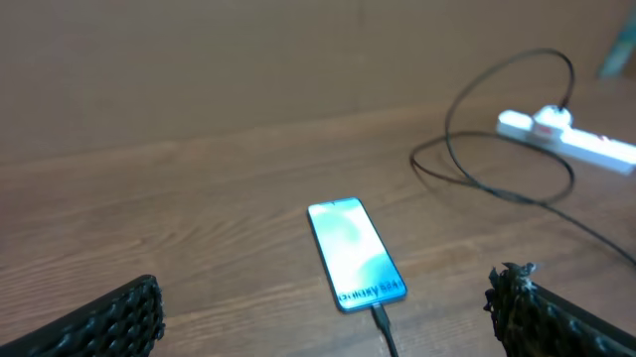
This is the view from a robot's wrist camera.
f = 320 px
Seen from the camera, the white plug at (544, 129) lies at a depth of 0.537 m.
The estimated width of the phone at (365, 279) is 0.075 m.
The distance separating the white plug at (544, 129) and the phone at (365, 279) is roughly 0.424 m.
